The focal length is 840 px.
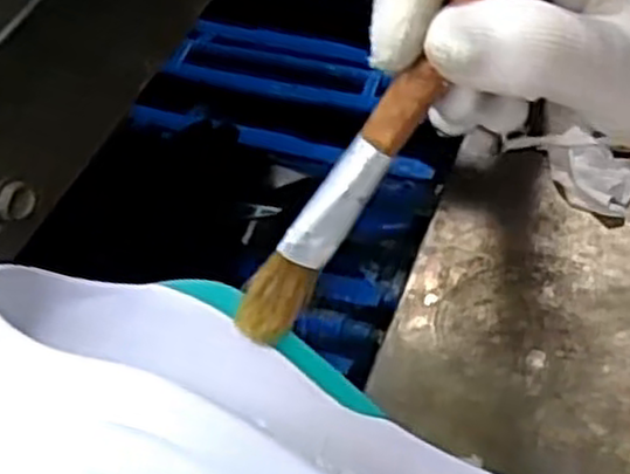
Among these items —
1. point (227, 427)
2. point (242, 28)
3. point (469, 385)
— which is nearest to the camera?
point (227, 427)

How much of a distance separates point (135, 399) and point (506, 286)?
1.671 ft

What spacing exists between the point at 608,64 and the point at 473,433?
444 mm

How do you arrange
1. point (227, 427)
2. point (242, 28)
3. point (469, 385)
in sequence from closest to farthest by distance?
point (227, 427) → point (469, 385) → point (242, 28)

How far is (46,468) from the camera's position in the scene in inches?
7.04

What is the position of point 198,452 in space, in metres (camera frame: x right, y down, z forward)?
(-0.021, 0.041, 0.178)

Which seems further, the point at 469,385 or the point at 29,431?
the point at 469,385

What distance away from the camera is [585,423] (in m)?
0.58

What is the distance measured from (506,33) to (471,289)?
0.48 meters

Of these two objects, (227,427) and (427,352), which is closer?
(227,427)

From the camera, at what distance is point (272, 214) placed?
738mm

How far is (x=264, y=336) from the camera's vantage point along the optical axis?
9.56 inches

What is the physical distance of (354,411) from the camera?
0.808 feet

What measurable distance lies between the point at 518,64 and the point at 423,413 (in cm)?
46.6

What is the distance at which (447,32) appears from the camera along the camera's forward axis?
0.620 ft

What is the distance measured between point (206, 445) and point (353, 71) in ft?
2.44

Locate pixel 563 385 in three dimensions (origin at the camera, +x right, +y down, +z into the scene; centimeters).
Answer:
(17.8, 10.5, 59.8)

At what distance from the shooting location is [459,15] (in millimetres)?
191

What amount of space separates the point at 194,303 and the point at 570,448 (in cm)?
41.0

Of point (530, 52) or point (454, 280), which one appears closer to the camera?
point (530, 52)

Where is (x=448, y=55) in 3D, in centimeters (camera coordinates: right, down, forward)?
(3.1, -4.2, 19.0)

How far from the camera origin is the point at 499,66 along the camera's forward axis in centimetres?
19.0

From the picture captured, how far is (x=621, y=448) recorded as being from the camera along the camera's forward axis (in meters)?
0.57
